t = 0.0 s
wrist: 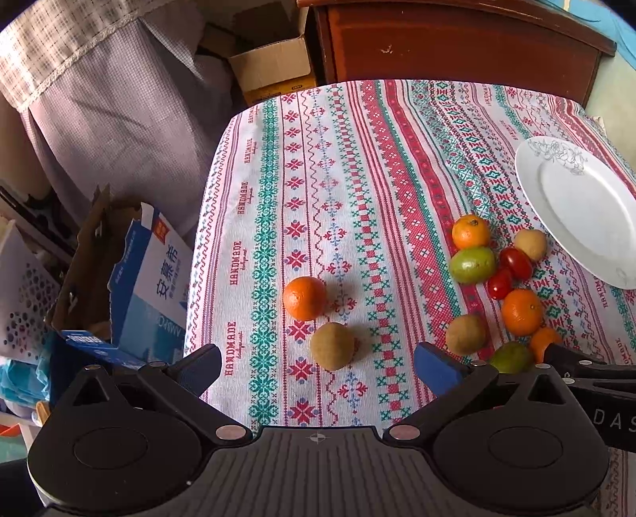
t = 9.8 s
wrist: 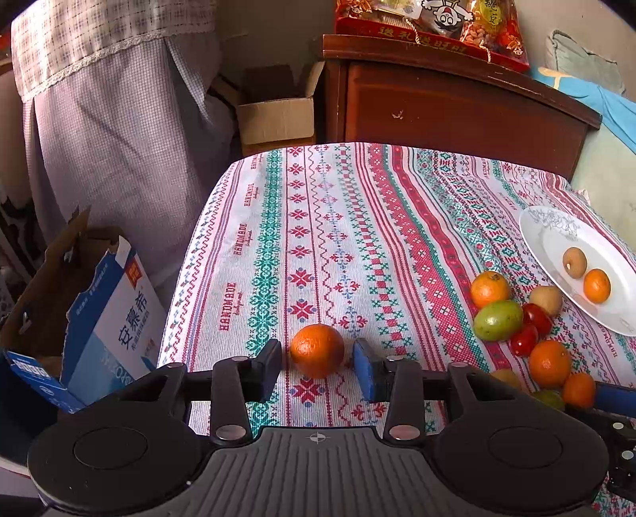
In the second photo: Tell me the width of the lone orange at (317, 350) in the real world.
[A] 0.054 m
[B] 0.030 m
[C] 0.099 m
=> B
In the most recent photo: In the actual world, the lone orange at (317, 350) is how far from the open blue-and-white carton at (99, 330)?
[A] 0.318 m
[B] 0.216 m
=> A
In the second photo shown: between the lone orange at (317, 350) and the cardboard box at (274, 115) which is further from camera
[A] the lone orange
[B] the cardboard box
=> B
